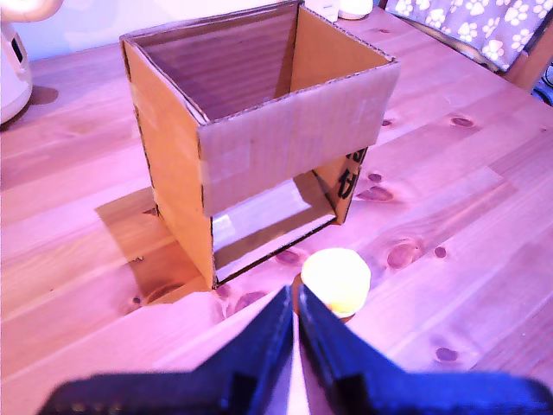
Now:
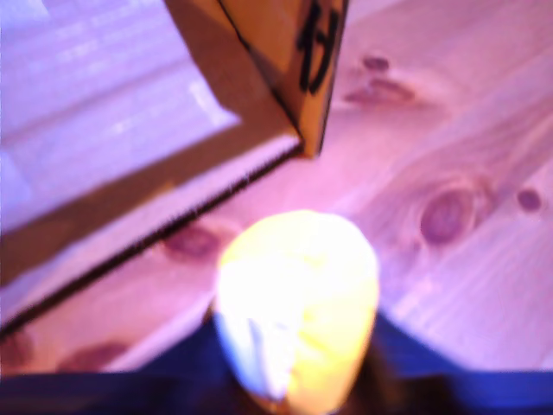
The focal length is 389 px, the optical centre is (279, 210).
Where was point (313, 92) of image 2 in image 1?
[343, 198]
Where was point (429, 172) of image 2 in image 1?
[394, 235]
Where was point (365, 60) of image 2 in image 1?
[369, 175]
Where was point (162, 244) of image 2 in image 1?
[275, 256]
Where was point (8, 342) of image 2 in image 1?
[221, 287]
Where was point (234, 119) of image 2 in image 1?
[308, 205]
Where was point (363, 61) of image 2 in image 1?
[368, 176]
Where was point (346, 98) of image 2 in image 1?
[359, 195]
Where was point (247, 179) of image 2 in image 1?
[311, 231]
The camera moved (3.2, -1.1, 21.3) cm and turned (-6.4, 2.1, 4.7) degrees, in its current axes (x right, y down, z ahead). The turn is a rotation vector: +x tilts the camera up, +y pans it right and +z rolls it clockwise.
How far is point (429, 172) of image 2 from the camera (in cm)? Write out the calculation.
Same point in image 1: (394, 235)
Lens distortion: small
Corrected for the turn = (394, 235) rotated by (6.4, -2.1, -4.7) degrees = (379, 183)
Disparity in x = 379 − 429 = -50 px
Pixels from centre = 379 − 279 = 100 px
Depth = (focal length × move right − pixels from centre × move ahead) ÷ disparity = (389 × 3.2 − 100 × 21.3) ÷ (-50) = (1244.8 − 2130) ÷ (-50) = -885.2 ÷ (-50) = 17.7 cm
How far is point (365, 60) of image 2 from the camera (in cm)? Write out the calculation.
Same point in image 1: (369, 175)
Lens distortion: small
Corrected for the turn = (369, 175) rotated by (6.4, -2.1, -4.7) degrees = (351, 124)
Disparity in y = 124 − 60 = 64 px
Pixels from centre = 124 − 210 = -86 px
Depth = (focal length × move down − pixels from centre × move ahead) ÷ disparity = (389 × (-1.1) − (-86) × 21.3) ÷ 64 = (-427.9 − (-1831.8)) ÷ 64 = 1403.9 ÷ 64 = 21.9 cm
